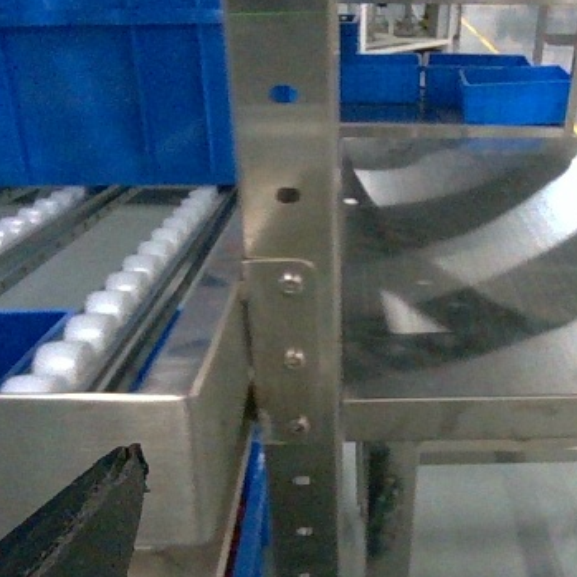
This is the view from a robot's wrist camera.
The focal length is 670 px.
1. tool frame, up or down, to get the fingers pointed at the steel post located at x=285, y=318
The gripper should go down.
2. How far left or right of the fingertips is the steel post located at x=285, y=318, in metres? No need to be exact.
About 0.05 metres to the left.
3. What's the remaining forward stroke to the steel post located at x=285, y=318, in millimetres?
236 millimetres along the approach axis.
